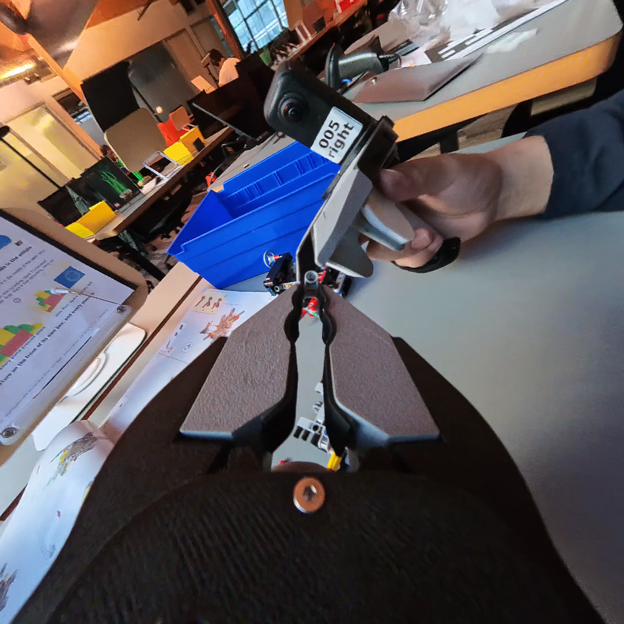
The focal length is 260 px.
[request] How far from the camera would you say the point at (411, 256) is?
A: 116 mm
B: 222 mm
C: 61 mm
[reply] B
[request] please estimate depth for the point at (175, 393)
A: 75 mm
B: 44 mm
C: 26 mm
[reply] A
[request] In three-dimensional space, how far apart are the point at (175, 393) and the point at (591, 156)?
A: 704 mm
B: 1546 mm
C: 321 mm
D: 146 mm
[reply] C
[request] Estimate depth: the point at (591, 156).
A: 365 mm
B: 204 mm
[reply] B
[request] Which is the far one, the point at (27, 337) or the point at (134, 193)?
A: the point at (134, 193)
B: the point at (27, 337)
[reply] A
